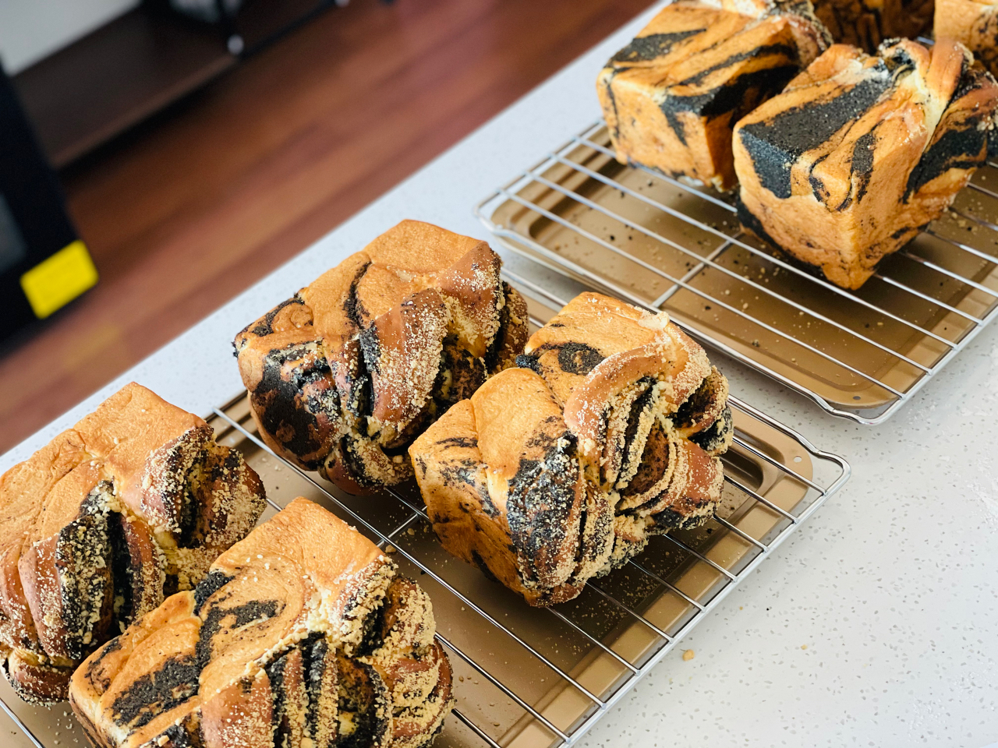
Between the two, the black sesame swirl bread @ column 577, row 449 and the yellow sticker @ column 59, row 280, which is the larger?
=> the black sesame swirl bread
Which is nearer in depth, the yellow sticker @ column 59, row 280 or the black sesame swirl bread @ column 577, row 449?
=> the black sesame swirl bread
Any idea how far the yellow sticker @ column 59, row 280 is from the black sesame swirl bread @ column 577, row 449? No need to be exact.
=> 0.9 meters
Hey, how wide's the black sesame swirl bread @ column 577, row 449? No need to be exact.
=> 0.1 meters
